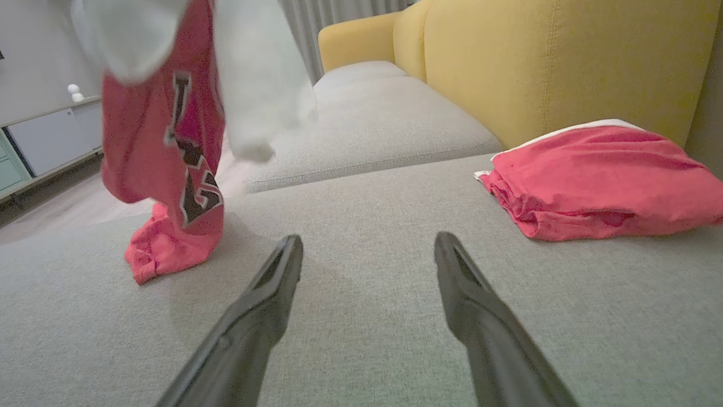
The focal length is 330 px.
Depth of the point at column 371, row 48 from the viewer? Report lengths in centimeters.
260.1 cm from the camera.
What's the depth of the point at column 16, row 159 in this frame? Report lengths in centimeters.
Around 182.8 cm.
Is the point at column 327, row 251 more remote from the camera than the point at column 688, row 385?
Yes
